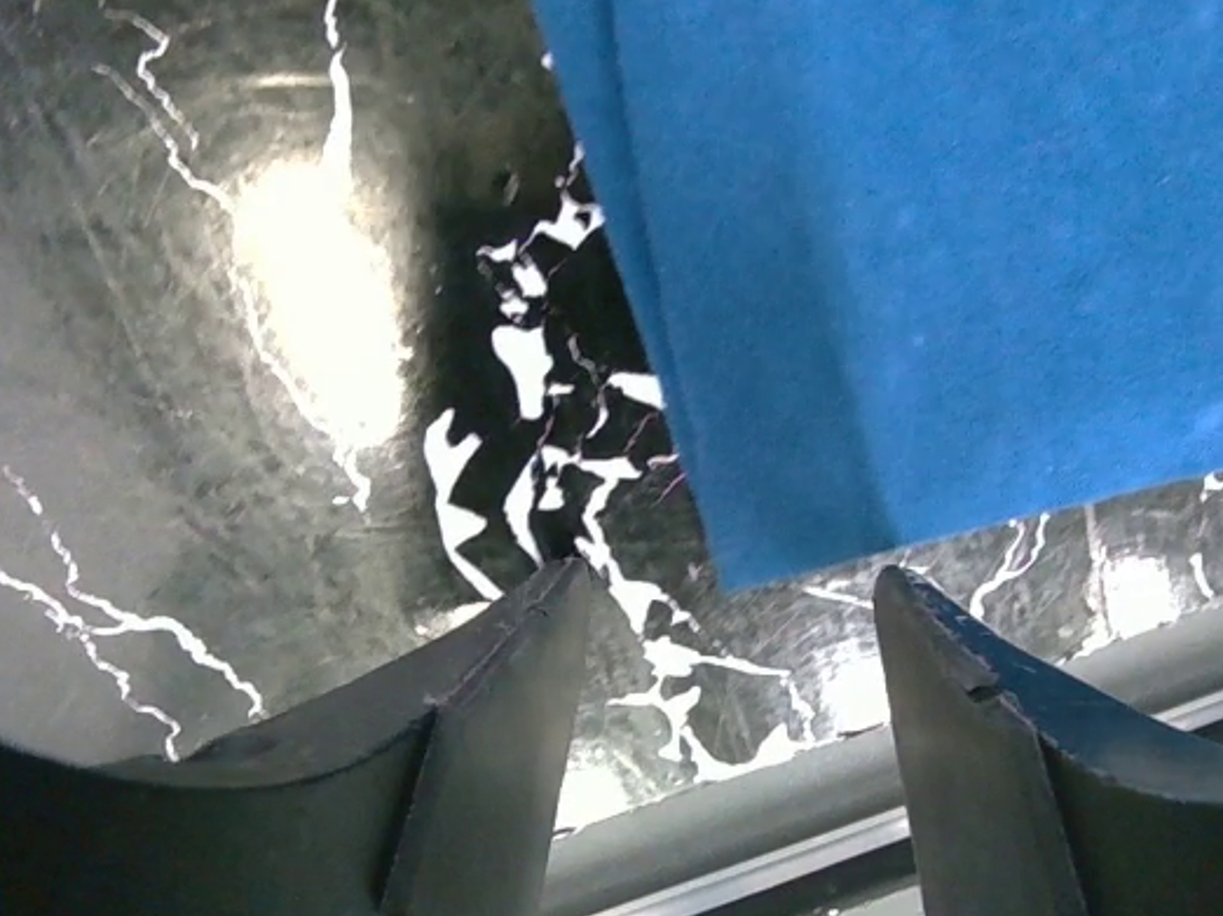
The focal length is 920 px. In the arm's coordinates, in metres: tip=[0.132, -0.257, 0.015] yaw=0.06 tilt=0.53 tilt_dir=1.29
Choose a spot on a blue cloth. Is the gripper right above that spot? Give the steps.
Blue cloth: pixel (1013, 212)
Going straight down, the gripper lands at: (720, 577)
Gap right in the picture ≈ 0.043 m
Gap up in the picture ≈ 0.061 m
Picture right, in the arm's axes = (cos(yaw), sin(yaw)) = (cos(0.06), sin(0.06)) = (0.998, 0.060)
Picture up, in the arm's axes = (-sin(yaw), cos(yaw)) = (-0.060, 0.998)
Move = gap right · picture right + gap up · picture up = 0.043 · (0.998, 0.060) + 0.061 · (-0.060, 0.998) = (0.039, 0.063) m
Target = tip + move = (0.132, -0.257) + (0.039, 0.063) = (0.171, -0.194) m
Distance to move = √(0.039² + 0.063²) = 0.074 m
Lined up (within 0.02 m)? 0.074 ≥ 0.02, so no
